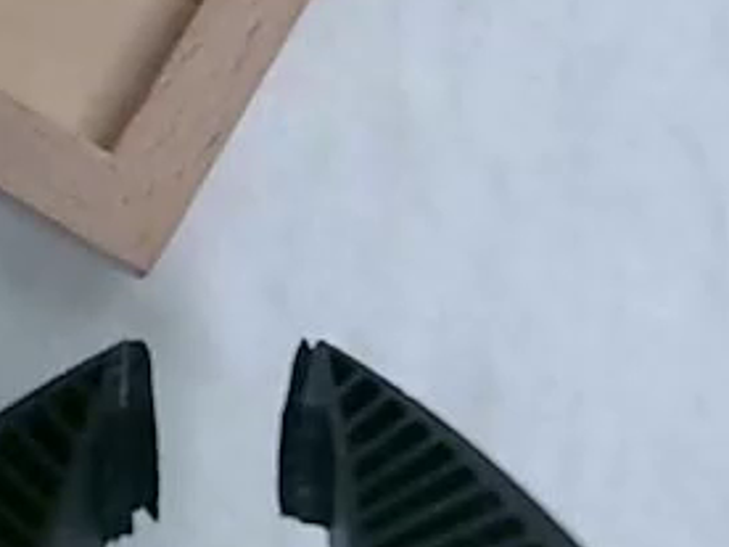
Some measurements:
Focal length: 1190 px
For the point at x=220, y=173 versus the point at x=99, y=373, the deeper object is the point at x=220, y=173.
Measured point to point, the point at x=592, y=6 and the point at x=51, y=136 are 74 mm apart.
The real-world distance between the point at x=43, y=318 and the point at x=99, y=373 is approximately 17 mm.
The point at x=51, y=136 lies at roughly 121 mm from the camera.
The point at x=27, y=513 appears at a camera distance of 103 mm.
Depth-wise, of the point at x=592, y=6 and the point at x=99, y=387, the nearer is the point at x=99, y=387.
